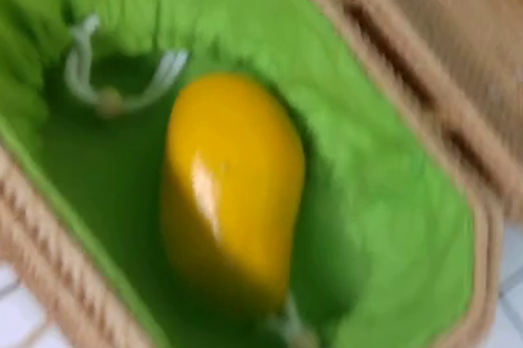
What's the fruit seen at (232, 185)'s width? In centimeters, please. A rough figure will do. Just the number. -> 6
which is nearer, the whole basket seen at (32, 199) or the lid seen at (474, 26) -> whole basket
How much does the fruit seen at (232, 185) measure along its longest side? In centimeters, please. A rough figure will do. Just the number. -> 10
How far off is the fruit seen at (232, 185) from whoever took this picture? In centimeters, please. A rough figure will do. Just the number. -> 37
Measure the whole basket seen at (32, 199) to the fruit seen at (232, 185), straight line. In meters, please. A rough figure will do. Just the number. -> 0.08
